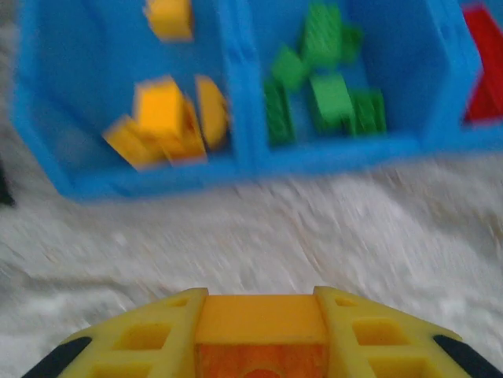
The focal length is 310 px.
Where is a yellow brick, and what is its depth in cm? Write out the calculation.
Position in the image: (170, 17)
Opposite edges: (148, 20), (192, 20)
Span in pixels = 192 - 148 = 44 px
Real span ~ 4.6 cm
Distance from the camera = focal length * real span / span in pixels = 310 * 4.6 / 44 = 32.4 cm
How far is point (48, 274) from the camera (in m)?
0.28
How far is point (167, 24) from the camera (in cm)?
32.5
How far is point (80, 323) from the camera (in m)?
0.26
